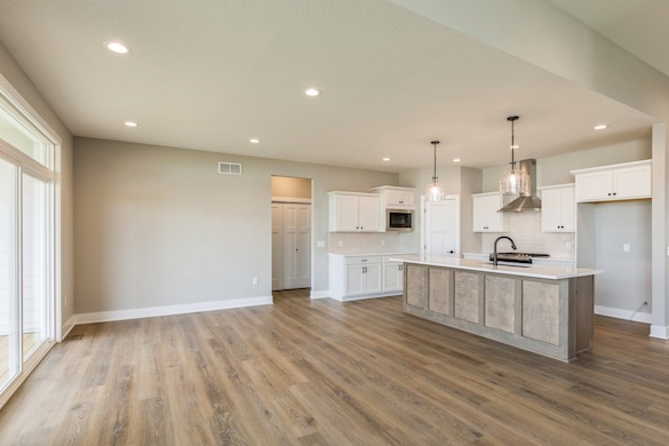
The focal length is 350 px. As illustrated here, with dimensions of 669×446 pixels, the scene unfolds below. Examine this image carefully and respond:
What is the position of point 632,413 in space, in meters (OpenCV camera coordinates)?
(2.14, 1.37, 2.46)

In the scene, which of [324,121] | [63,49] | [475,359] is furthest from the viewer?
[324,121]

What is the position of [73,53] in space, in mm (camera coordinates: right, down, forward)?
(-1978, -1288, 2756)

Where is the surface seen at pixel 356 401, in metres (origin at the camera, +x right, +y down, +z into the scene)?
(0.17, 1.38, 2.68)

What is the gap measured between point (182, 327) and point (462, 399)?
12.2 feet

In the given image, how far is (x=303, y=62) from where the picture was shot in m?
2.83

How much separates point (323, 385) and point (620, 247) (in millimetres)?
5035

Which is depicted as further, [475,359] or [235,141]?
[235,141]

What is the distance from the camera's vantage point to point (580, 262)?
529cm

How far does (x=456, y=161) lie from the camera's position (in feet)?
21.6

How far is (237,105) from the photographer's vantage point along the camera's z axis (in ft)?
12.5

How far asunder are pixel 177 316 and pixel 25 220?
8.38 ft

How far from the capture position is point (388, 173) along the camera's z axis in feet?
25.8

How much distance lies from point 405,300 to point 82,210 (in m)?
4.92

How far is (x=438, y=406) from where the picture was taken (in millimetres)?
2585

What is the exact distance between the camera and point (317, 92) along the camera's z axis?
11.2 feet

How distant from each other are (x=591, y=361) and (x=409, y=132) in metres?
3.28

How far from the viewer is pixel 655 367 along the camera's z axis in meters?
3.29

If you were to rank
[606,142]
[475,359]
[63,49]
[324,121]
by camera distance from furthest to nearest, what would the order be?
[606,142] → [324,121] → [475,359] → [63,49]

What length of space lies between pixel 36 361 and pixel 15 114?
2323 millimetres

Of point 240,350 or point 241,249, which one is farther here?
point 241,249

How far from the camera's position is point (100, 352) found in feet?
12.5

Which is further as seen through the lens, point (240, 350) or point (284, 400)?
point (240, 350)
